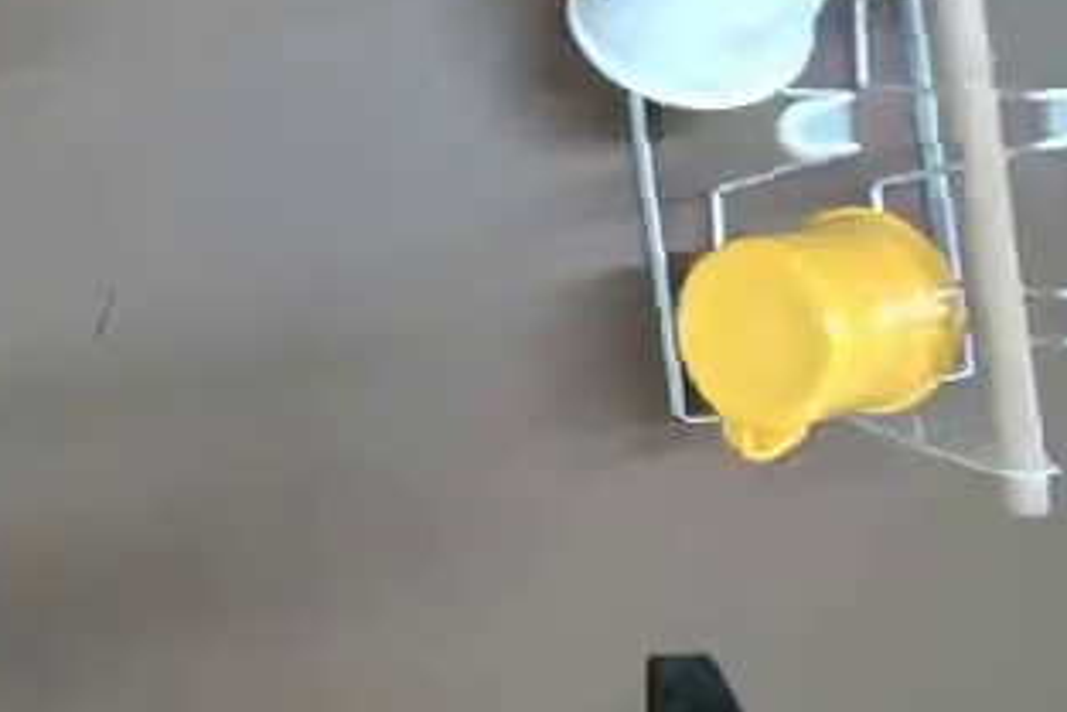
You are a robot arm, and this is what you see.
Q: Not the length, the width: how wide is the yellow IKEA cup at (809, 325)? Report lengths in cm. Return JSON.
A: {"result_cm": 6.3}
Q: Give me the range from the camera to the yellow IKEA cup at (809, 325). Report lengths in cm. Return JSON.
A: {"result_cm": 43.1}
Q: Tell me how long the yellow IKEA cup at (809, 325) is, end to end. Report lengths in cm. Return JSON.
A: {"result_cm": 9.6}
